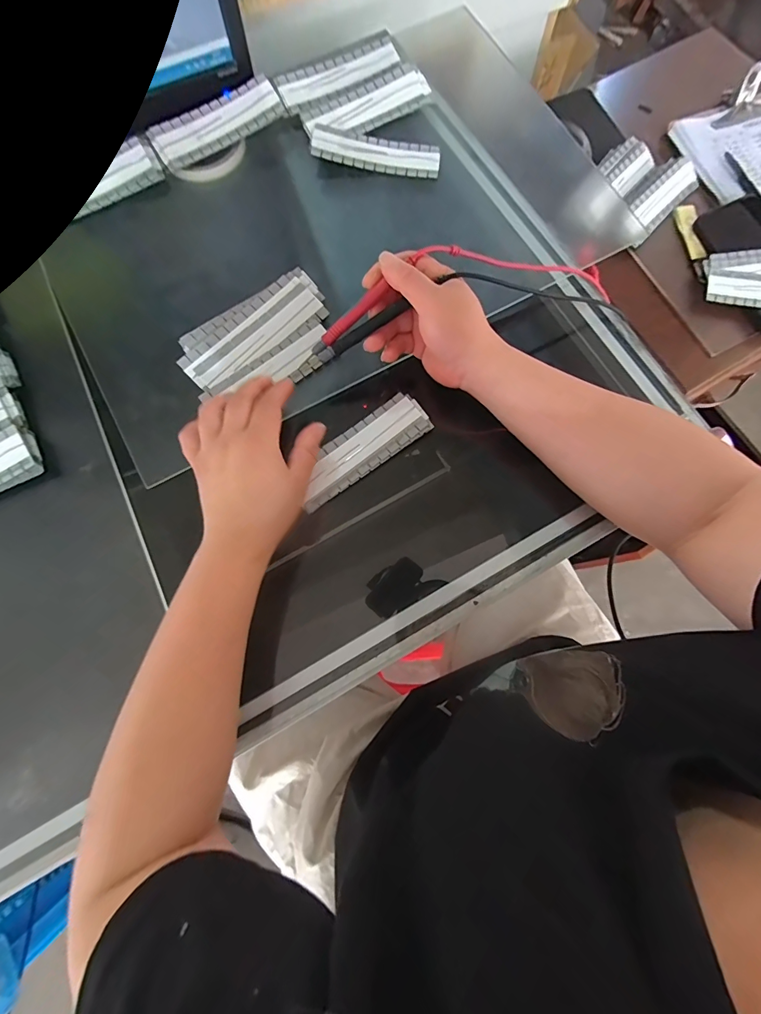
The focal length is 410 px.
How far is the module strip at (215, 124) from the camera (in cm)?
39.9
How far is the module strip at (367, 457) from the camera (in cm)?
34.4
